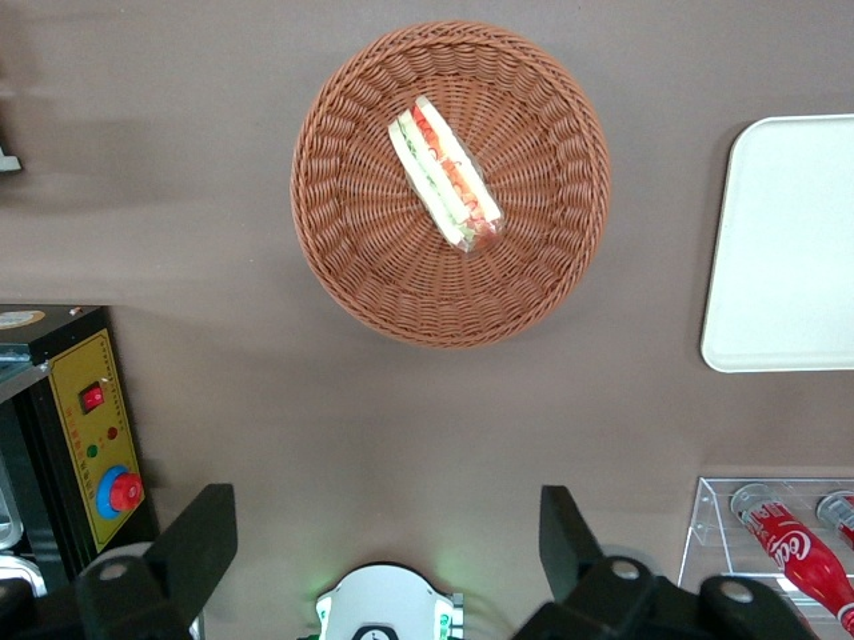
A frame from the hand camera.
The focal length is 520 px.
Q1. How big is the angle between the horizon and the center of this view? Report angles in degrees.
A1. 71

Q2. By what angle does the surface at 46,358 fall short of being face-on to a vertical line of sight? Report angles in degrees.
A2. 90

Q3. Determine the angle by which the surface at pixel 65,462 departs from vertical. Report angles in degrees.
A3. 21

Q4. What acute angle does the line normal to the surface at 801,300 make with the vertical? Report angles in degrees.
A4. 0

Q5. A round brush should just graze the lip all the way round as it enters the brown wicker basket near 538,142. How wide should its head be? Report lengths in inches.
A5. 10.7

